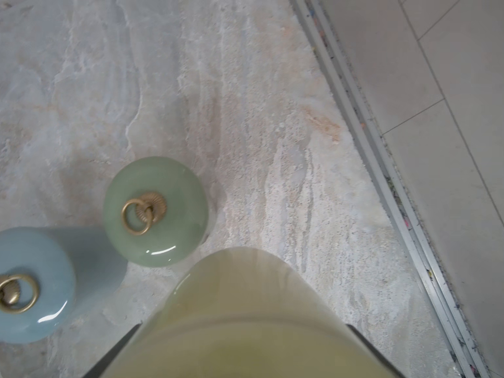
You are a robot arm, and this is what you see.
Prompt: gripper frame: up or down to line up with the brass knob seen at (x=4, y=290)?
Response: You'd move down.

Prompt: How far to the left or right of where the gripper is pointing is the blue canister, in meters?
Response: From here, 0.144 meters to the left.

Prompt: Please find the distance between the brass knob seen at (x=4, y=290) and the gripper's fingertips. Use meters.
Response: The gap is 0.177 meters.

